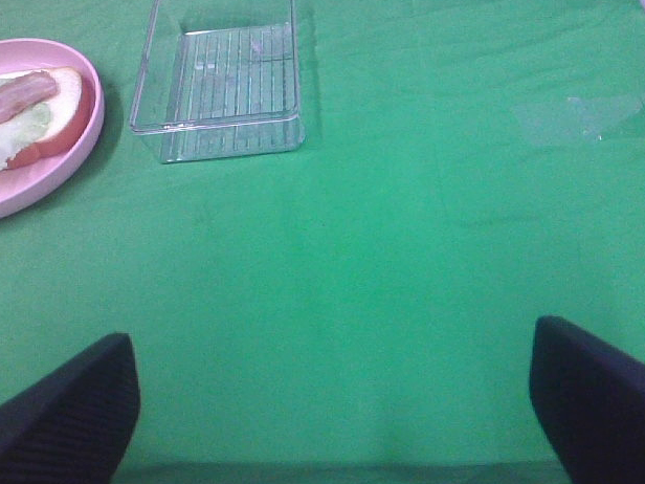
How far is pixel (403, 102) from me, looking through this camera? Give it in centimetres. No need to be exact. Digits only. 45
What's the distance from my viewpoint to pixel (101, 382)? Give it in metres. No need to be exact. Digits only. 0.10
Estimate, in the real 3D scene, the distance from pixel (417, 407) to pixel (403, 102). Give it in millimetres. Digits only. 256
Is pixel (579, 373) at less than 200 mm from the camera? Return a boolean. True
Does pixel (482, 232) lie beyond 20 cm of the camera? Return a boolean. True
